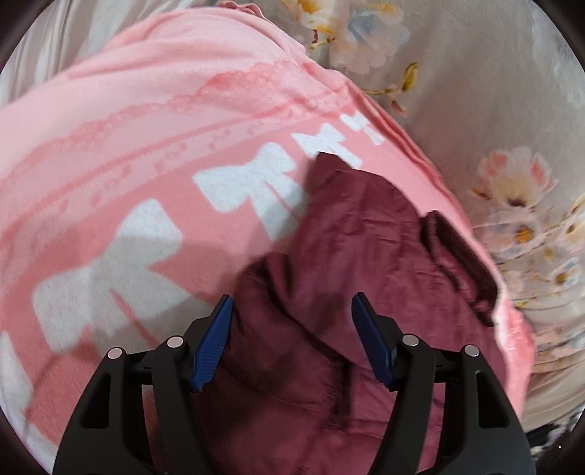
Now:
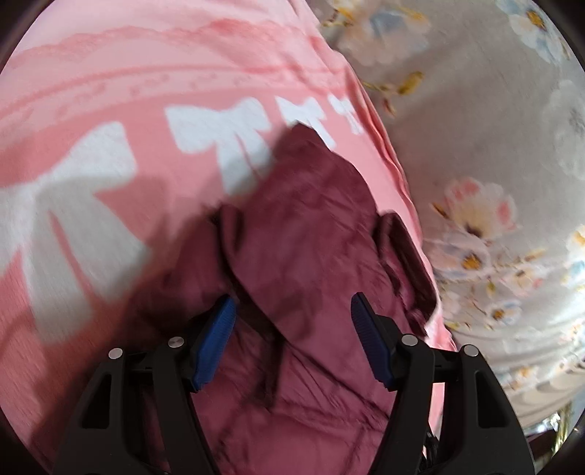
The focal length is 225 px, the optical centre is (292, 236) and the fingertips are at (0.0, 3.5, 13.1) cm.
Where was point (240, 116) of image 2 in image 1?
[264, 163]
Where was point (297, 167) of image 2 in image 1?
[330, 200]
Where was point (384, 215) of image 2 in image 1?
[426, 216]
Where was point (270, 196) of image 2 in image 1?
[310, 235]
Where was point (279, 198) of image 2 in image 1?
[319, 234]
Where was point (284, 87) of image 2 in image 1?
[296, 122]
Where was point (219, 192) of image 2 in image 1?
[265, 241]
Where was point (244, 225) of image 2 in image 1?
[291, 268]
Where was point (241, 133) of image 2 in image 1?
[270, 180]
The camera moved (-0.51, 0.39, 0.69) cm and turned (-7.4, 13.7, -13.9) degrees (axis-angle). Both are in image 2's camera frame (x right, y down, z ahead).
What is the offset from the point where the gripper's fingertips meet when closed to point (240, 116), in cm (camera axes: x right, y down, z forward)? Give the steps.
In image 1: (264, 163)
Lens distortion: too large to triangulate
Depth by eye ≈ 17.3 cm
Right of the camera ≈ -4.6 cm
Down from the camera ≈ -10.5 cm
Offset = (right, down, depth) − fingertips = (-4.6, -10.5, 17.3) − (0.0, 3.5, 13.1) = (-4.6, -14.0, 4.2) cm
Would the fingertips close on that exact spot? no
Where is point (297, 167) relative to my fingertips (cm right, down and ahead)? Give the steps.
In image 1: (330, 200)
Lens distortion: small
Without the rotation = (330, 200) rotated by (7.4, -13.7, 13.9) degrees = (288, 174)
Parallax in x = 288 − 297 = -9 px, too small to triangulate
Depth by eye ≈ 17.4 cm
Right of the camera ≈ 0.4 cm
Down from the camera ≈ -5.5 cm
Offset = (right, down, depth) − fingertips = (0.4, -5.5, 17.4) − (0.0, 3.5, 13.1) = (0.4, -9.0, 4.3) cm
Would the fingertips close on that exact spot? no
